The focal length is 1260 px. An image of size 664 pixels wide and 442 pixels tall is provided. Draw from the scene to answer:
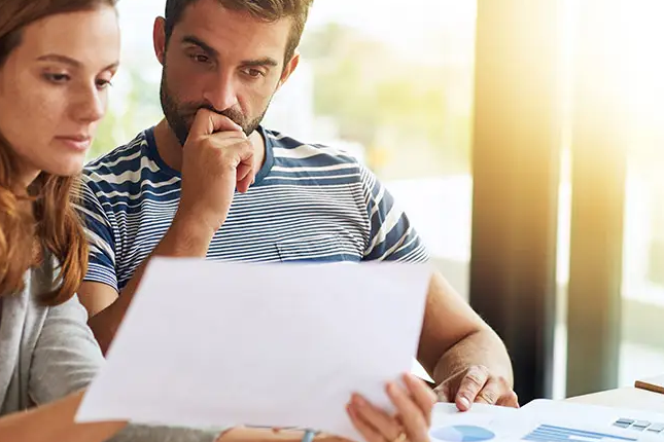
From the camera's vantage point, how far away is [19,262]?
136cm

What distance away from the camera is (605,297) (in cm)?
243

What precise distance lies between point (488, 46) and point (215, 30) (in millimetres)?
748

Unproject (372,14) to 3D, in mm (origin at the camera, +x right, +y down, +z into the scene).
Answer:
(91, -468, 2856)

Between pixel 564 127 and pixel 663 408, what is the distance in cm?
85

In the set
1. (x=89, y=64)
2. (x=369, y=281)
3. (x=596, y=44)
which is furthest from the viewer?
(x=596, y=44)

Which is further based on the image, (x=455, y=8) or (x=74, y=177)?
(x=455, y=8)

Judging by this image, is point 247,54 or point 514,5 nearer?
point 247,54

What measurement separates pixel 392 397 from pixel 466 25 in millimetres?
1586

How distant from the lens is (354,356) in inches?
44.7

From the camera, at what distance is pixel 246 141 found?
1.86m

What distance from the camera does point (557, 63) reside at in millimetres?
2385

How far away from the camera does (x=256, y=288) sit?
1089 mm

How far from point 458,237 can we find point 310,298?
161 centimetres

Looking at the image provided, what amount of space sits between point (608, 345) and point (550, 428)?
1008 millimetres

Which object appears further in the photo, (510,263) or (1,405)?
(510,263)

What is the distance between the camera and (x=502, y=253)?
2463mm

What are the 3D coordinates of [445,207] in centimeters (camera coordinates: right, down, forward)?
(24, -3, 272)

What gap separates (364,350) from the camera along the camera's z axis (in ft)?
3.72

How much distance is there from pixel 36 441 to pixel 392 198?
1058mm

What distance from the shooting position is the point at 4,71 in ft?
4.38

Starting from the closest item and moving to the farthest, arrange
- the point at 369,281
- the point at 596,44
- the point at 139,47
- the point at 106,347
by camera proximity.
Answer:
the point at 369,281
the point at 106,347
the point at 596,44
the point at 139,47

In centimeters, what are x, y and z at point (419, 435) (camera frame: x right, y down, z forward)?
(8, 20, 119)
